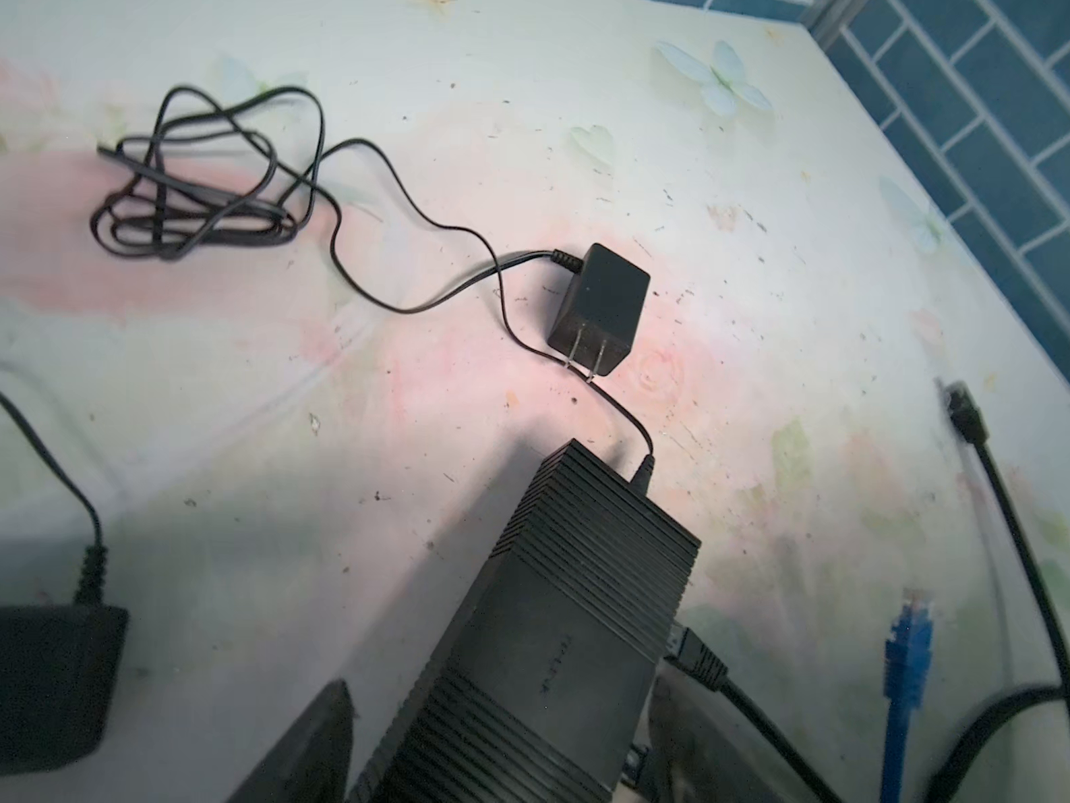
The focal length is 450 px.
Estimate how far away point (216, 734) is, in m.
0.134
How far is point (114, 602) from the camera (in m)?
0.137
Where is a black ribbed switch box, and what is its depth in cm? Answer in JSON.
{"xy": [521, 708], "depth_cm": 13.9}
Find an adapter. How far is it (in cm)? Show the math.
Pixel: (592, 335)
Edge pixels: (581, 364), (623, 258)
Span in the image = sqrt((623 - 581)^2 + (364 - 258)^2) = 114 px
Actual span: about 5.5 cm
Depth = focal length * actual span / span in the image = 450 * 5.5 / 114 = 21.7 cm
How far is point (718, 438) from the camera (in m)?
0.243
